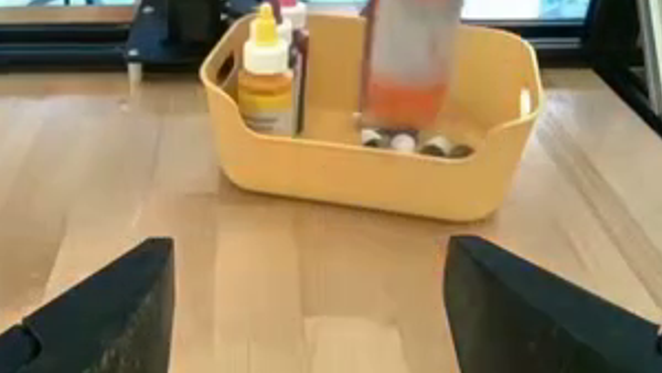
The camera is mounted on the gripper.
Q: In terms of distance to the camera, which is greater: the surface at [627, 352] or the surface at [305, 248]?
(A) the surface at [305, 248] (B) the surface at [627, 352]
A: A
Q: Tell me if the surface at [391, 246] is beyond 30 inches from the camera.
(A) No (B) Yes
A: A
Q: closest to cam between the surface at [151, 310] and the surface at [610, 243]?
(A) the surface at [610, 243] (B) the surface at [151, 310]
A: B
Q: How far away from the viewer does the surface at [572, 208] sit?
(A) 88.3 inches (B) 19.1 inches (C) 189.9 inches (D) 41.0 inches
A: B
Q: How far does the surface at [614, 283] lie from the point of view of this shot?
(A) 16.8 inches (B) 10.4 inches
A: A
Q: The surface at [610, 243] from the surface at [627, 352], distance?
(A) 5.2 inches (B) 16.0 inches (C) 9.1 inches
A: B
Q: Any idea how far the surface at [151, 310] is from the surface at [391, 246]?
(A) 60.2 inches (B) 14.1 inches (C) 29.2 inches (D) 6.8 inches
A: B
